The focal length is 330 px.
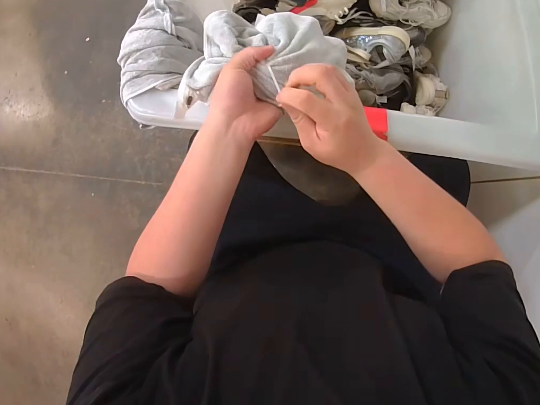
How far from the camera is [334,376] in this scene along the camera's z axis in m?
0.234

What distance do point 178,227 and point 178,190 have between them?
45mm

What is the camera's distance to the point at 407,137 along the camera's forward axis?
0.460 m

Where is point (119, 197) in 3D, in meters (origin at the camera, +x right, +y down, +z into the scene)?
(-0.656, -0.020, 1.314)

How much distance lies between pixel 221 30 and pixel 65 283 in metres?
1.511

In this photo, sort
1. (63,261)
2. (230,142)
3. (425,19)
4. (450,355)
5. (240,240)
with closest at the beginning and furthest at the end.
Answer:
(450,355)
(230,142)
(240,240)
(425,19)
(63,261)

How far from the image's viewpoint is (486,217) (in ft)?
2.564

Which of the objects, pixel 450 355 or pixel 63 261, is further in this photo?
pixel 63 261

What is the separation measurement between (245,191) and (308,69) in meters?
0.374

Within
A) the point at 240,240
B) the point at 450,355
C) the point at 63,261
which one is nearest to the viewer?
the point at 450,355

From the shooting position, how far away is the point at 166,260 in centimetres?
38.8

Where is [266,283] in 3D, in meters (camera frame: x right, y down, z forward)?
(-0.005, 0.096, 0.379)

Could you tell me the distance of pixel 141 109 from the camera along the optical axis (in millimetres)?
491

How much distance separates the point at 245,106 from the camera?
1.182 ft

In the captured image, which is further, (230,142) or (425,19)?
(425,19)

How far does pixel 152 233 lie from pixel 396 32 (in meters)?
0.742

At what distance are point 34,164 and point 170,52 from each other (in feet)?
4.507

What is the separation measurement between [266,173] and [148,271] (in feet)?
1.208

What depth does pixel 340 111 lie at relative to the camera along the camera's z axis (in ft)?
1.046

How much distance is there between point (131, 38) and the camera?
46.2 cm

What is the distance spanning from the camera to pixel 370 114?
1.530 feet

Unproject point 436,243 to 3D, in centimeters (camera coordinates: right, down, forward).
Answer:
(20.8, 5.3, 36.9)
